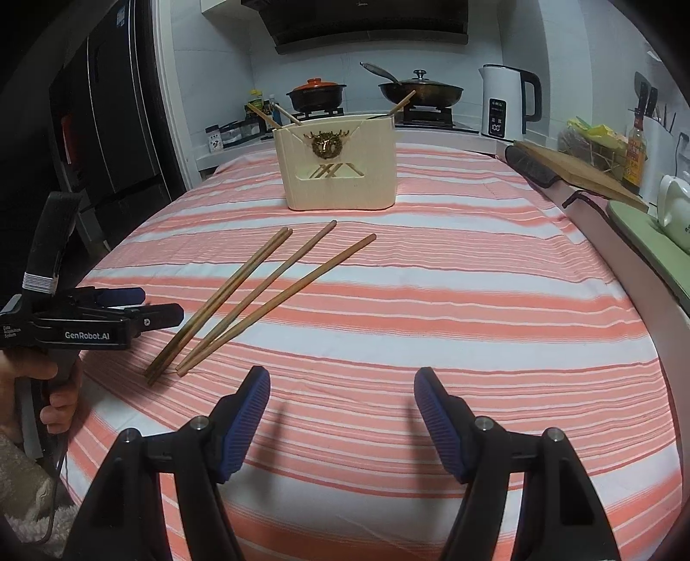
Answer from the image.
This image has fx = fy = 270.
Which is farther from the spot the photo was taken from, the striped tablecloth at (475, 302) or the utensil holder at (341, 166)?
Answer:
The utensil holder.
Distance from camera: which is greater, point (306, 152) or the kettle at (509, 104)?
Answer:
The kettle at (509, 104).
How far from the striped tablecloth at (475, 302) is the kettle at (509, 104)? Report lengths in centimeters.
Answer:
70.8 centimeters.
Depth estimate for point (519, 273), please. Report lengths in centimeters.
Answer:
21.4 centimeters.
